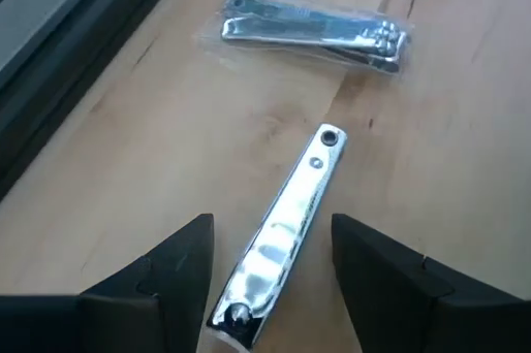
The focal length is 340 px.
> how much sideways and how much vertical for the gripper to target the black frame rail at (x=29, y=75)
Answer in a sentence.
The end effector points straight at the black frame rail at (x=29, y=75) after shifting 0.091m left and 0.046m up.
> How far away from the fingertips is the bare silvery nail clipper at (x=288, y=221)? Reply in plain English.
Distance from the fingertips to the bare silvery nail clipper at (x=288, y=221): 0.004m.
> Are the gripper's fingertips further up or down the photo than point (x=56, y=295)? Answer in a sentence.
The gripper's fingertips are further up in the photo.
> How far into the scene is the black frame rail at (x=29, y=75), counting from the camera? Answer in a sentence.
From where the picture was taken, the black frame rail at (x=29, y=75) is about 0.122m away.
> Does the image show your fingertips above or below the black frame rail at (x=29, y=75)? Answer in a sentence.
In the image, the fingertips are below the black frame rail at (x=29, y=75).
